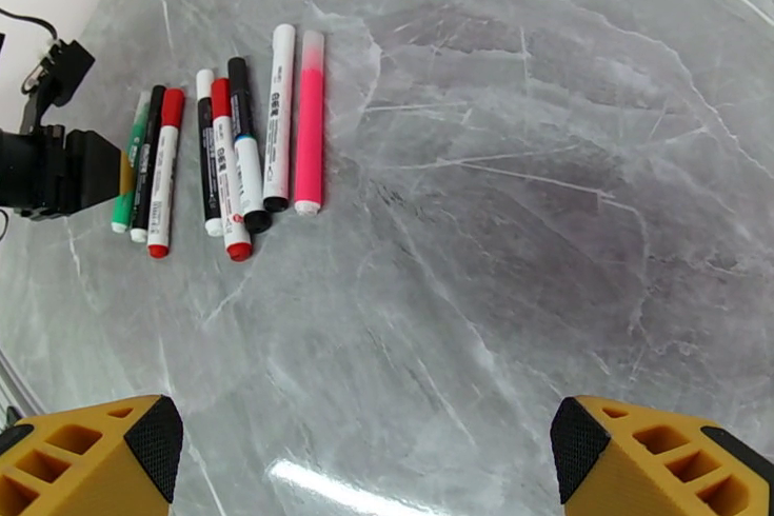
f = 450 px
lateral correction for the pink pen near (310, 131)	3.5 centimeters left.
the red cap near (173, 101) horizontal side vs hand	Left.
wrist frame vert delta from the gripper's centerline to the red cap near (173, 101)	0.6 centimeters up.
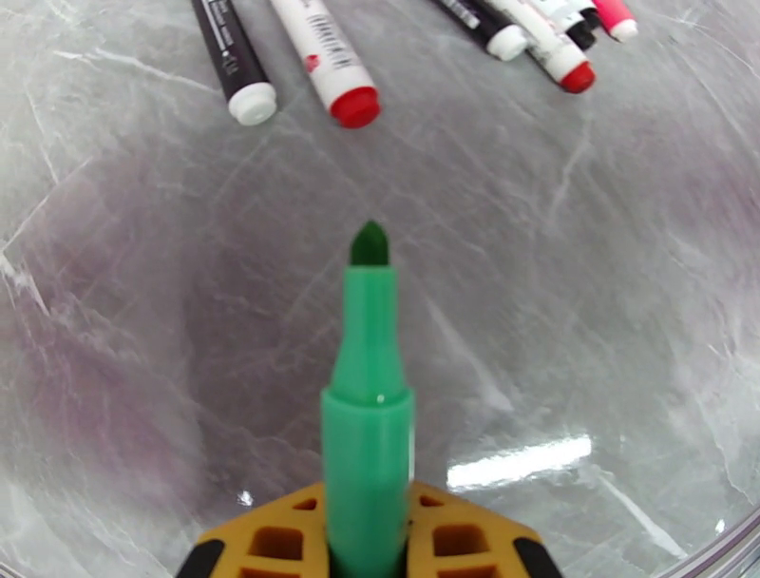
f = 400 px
lateral correction for the green pen near (368, 400)	0.3 centimeters left.
the white cap near (255, 103) horizontal side vs hand	Left.
wrist frame vert delta from the gripper's centerline to the white cap near (255, 103)	8.8 centimeters up.
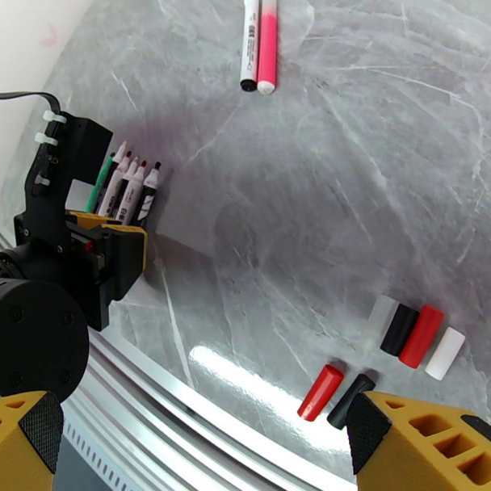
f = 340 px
lateral correction for the red cap near (331, 377)	7.9 centimeters right.
the white pen near (129, 200) horizontal side vs hand	Left.
wrist frame vert delta from the gripper's centerline to the pink pen near (266, 79)	9.1 centimeters up.
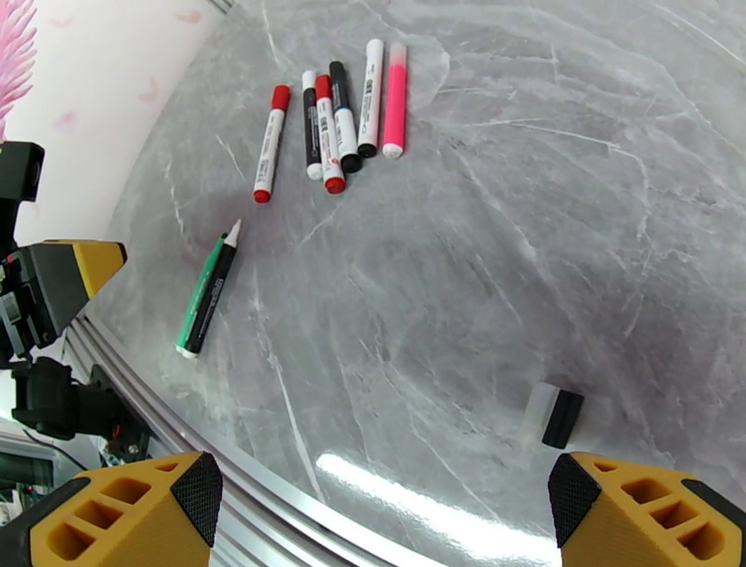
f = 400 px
lateral correction for the black pen near (208, 302)	16.3 centimeters left.
the pink pen near (397, 60) horizontal side vs hand	Right.
wrist frame vert delta from the gripper's centerline to the red cap near (281, 97)	9.0 centimeters up.
